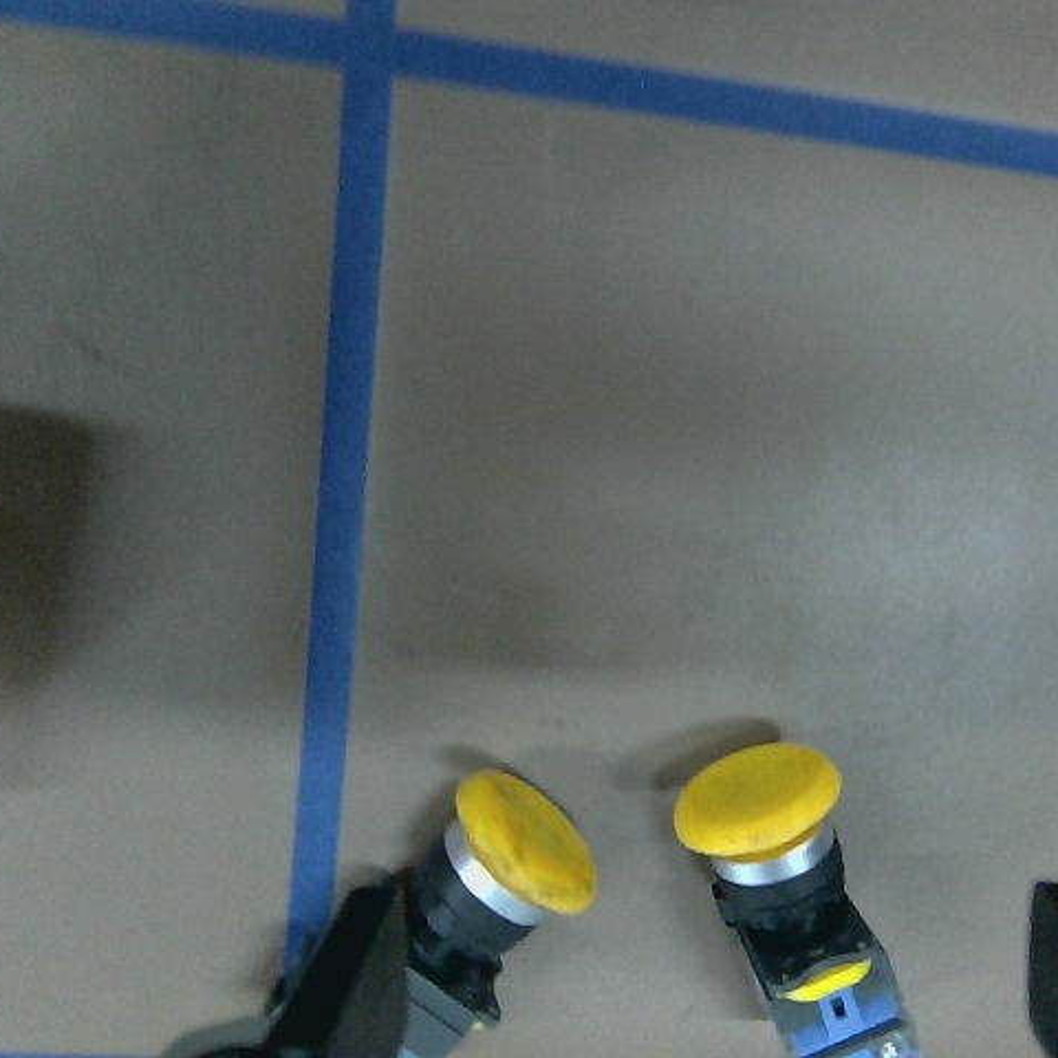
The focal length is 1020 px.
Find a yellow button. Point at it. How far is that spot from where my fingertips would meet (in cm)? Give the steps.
Where the fingertips would meet: at (721, 899), depth: about 16.0 cm
Yellow button: at (521, 836), depth: about 21.4 cm
Forward = object depth - fingertip depth = 21.4 - 16.0 = 5.4 cm
Right of the fingertips: about -3.8 cm
Down from the fingertips: about 0.6 cm
Distance = sqrt(forward^2 + right^2 + down^2) = sqrt(5.4^2 + (-3.8)^2 + 0.6^2) = 6.6 cm
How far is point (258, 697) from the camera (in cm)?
22.8
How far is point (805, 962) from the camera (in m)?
0.23
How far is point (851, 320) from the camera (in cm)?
23.5
